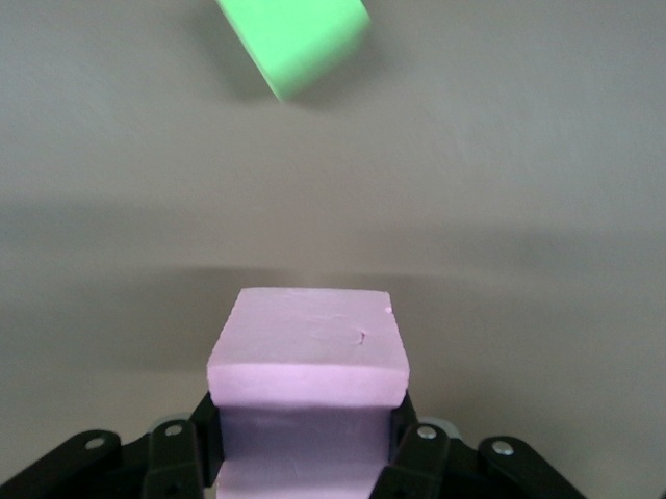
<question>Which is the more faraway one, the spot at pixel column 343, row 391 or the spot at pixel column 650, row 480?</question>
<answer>the spot at pixel column 650, row 480</answer>
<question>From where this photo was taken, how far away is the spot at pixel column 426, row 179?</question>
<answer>27.8 centimetres</answer>
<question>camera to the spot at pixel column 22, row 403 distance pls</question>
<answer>28.7 centimetres</answer>
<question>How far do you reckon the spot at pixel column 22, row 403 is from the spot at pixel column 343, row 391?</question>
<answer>28.8 centimetres</answer>
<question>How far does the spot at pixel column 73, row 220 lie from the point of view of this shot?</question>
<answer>26.3 centimetres</answer>
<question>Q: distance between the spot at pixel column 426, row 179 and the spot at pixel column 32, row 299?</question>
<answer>28.1 centimetres</answer>
